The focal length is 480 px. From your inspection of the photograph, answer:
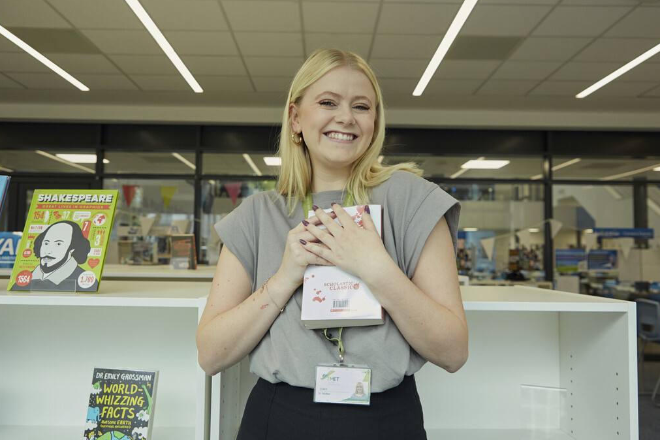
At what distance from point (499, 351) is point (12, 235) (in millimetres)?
2516

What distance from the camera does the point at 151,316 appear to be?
158 cm

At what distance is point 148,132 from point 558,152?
547 cm

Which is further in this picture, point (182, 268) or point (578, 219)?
point (578, 219)

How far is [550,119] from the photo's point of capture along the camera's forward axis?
6.34m

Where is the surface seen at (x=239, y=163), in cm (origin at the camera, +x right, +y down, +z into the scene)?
(-121, -75, 640)

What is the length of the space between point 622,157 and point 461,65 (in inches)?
121

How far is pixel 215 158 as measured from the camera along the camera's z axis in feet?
21.0

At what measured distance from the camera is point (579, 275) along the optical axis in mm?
6258

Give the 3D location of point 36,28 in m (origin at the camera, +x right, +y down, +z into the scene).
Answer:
(-2.59, -1.69, 4.23)

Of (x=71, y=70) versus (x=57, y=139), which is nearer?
(x=71, y=70)

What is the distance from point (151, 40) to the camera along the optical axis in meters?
4.42

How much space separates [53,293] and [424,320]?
36.0 inches

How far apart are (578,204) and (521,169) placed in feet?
2.85

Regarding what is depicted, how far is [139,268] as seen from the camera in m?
3.59

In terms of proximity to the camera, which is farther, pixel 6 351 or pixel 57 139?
pixel 57 139

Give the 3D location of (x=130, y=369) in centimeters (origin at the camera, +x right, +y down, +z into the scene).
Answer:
(-56, 42, 135)

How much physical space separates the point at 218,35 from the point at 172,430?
3.72 metres

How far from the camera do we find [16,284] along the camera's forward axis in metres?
1.21

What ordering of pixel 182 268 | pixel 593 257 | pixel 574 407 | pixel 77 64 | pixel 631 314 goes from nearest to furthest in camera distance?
pixel 631 314 < pixel 574 407 < pixel 182 268 < pixel 77 64 < pixel 593 257

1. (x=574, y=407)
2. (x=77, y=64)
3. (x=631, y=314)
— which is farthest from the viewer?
(x=77, y=64)

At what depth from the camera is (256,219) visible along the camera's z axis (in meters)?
1.00

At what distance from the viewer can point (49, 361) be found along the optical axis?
63.1 inches
